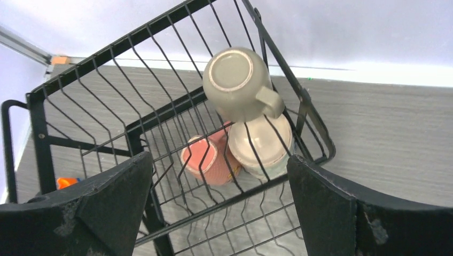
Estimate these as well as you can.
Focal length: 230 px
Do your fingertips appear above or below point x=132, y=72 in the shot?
below
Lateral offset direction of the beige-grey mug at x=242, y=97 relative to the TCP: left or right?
right
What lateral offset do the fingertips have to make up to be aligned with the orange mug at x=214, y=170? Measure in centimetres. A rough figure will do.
left 1 centimeter
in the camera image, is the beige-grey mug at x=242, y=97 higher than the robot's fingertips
yes
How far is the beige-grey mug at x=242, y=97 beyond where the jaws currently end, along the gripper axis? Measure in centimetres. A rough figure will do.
7 centimeters
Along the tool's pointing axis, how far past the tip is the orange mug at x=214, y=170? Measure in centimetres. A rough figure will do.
8 centimeters
